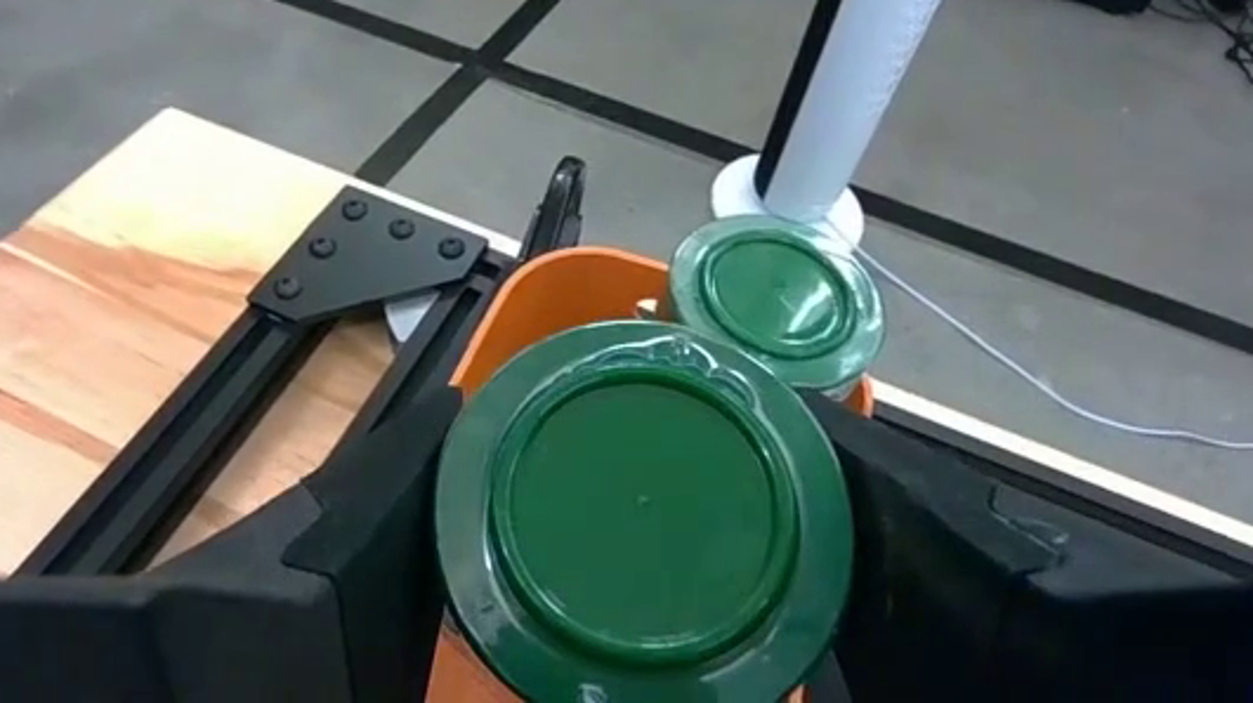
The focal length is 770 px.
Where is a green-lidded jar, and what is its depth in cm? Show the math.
Location: (645, 513)
Edges: (437, 511), (848, 511)
Size in the image = 848 - 437 = 411 px
True size ≈ 4.3 cm
Depth = focal length × true size / size in the image = 770 × 4.3 / 411 = 8.1 cm
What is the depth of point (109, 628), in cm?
3.5
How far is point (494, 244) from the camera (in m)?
0.310
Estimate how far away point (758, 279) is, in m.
0.159
